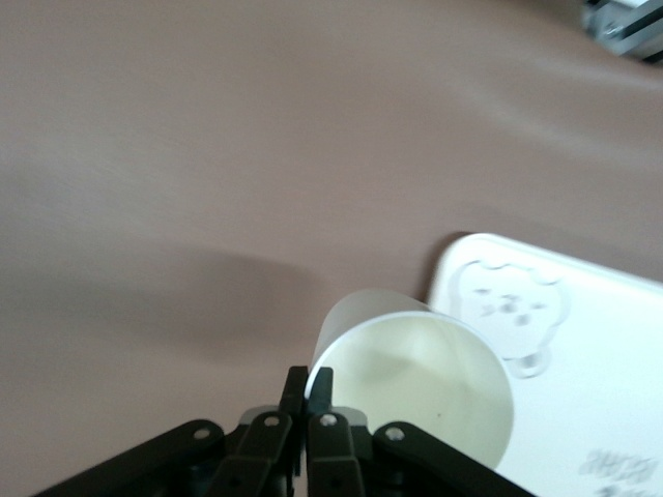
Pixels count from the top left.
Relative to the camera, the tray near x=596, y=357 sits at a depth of 13.0 inches.
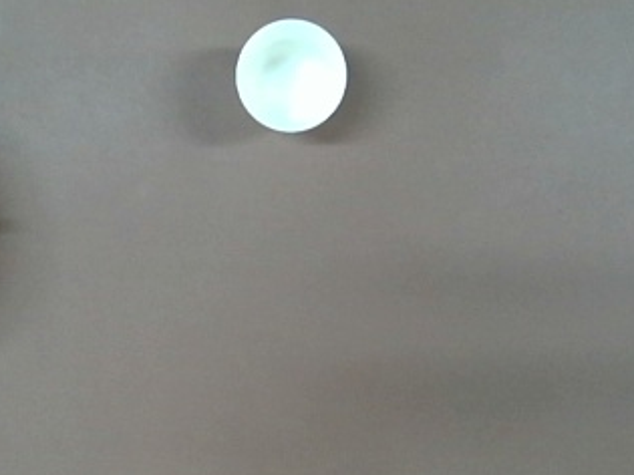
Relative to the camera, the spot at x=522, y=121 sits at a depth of 25.5 inches.
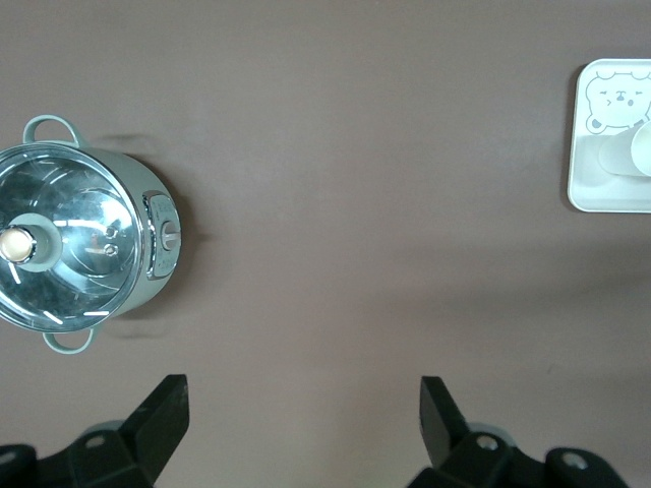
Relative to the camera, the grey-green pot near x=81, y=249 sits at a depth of 22.2 inches.
